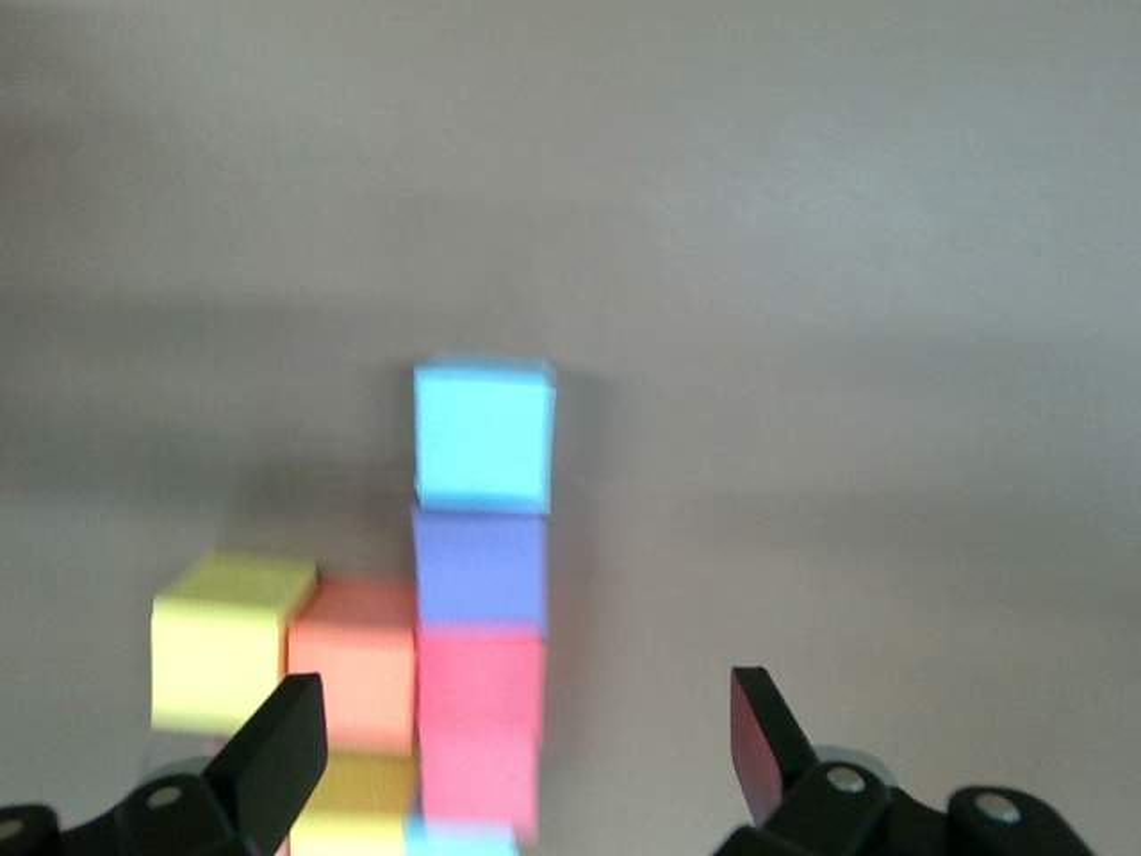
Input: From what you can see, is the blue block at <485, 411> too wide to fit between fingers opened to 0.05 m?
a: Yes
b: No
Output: a: Yes
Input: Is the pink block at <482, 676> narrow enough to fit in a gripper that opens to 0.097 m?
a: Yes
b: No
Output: a: Yes
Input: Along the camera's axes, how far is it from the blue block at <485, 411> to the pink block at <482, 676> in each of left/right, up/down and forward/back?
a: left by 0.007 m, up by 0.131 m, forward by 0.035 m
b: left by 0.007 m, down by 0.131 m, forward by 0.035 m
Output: b: left by 0.007 m, down by 0.131 m, forward by 0.035 m
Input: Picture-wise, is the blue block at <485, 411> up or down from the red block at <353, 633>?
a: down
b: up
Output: b: up
